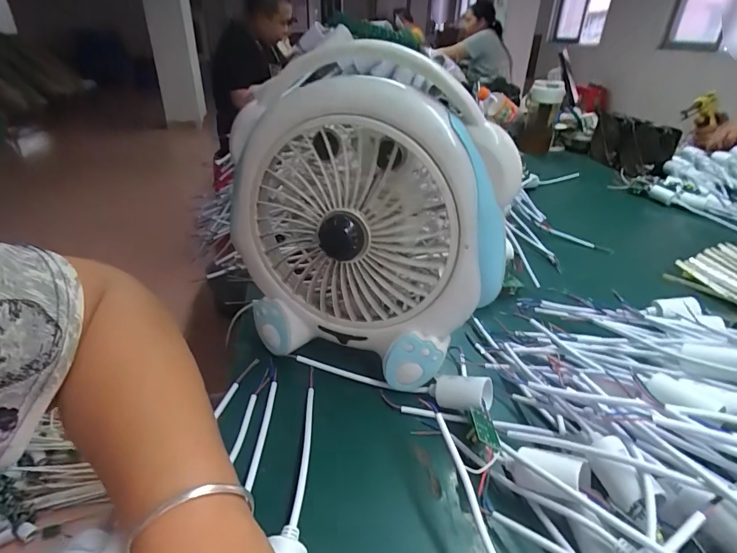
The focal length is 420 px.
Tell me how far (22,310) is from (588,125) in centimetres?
137.0

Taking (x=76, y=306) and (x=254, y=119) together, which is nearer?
(x=76, y=306)

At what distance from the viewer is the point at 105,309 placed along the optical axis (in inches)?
10.54

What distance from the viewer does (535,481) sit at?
28.9 cm

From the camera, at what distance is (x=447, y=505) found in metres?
0.298

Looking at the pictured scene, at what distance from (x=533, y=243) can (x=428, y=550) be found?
0.467 metres

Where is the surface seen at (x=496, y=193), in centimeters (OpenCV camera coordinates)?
(9.4, -6.1, 30.7)

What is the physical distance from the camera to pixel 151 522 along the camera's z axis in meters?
0.197

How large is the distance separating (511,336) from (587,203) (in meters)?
0.543

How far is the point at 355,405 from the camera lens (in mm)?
380

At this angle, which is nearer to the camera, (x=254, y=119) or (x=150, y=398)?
(x=150, y=398)

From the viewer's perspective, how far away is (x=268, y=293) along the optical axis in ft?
1.369

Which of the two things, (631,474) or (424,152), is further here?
(424,152)

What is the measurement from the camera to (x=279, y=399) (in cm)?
38.2

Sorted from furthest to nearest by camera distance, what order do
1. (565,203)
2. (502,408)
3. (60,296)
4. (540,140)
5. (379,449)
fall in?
(540,140)
(565,203)
(502,408)
(379,449)
(60,296)

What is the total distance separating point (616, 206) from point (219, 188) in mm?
813

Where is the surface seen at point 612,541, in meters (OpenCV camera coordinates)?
(0.145, 0.157, 0.249)

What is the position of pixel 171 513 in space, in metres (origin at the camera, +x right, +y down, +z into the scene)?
(-0.094, 0.113, 0.200)

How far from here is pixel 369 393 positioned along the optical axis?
391mm

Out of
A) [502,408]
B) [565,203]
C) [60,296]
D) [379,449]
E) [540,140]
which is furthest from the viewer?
[540,140]

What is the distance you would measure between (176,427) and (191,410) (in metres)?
0.014

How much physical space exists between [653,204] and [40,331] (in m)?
0.972

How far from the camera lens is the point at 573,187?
3.013 feet
